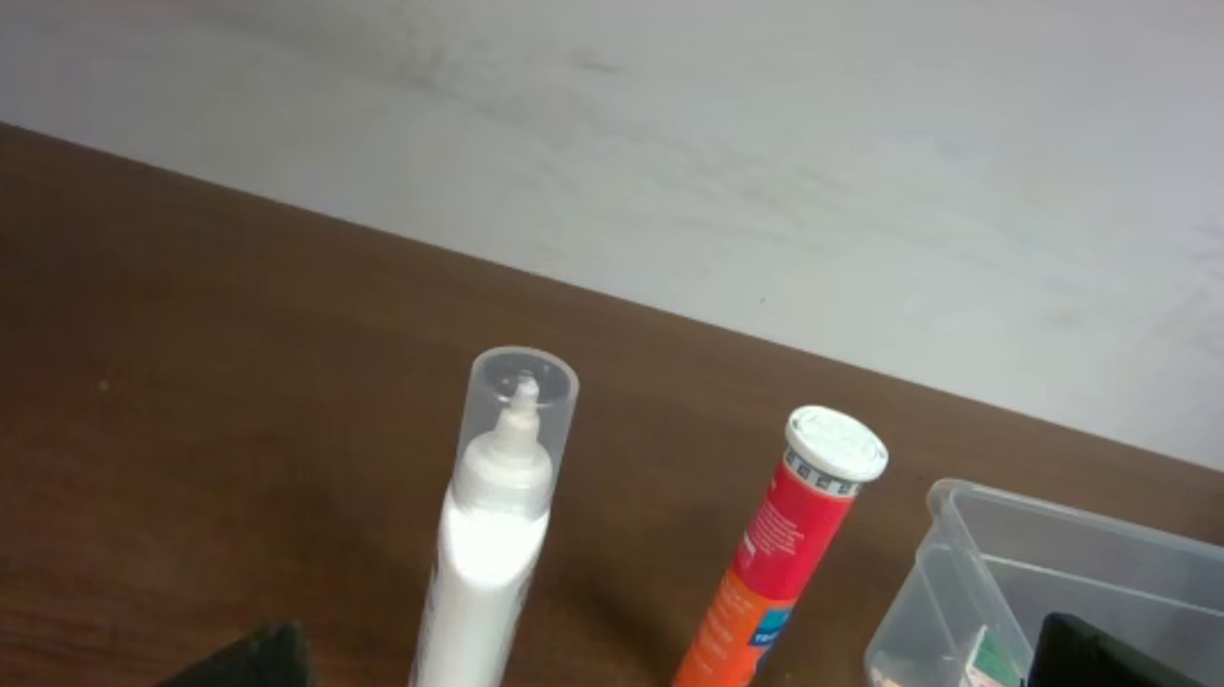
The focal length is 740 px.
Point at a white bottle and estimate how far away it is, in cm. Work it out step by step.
Position in the image: (526, 384)
Edges: (439, 545), (533, 565)
Size in the image = √((533 − 439)² + (565 − 545)²) = 96 px
Physical size ≈ 2.6 cm
Depth = focal length × physical size / size in the image = 740 × 2.6 / 96 = 20.0 cm
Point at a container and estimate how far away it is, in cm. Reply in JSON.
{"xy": [1024, 558], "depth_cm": 32.7}
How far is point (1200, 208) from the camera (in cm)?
60.8
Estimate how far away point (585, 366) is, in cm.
50.9
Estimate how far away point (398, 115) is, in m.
0.55
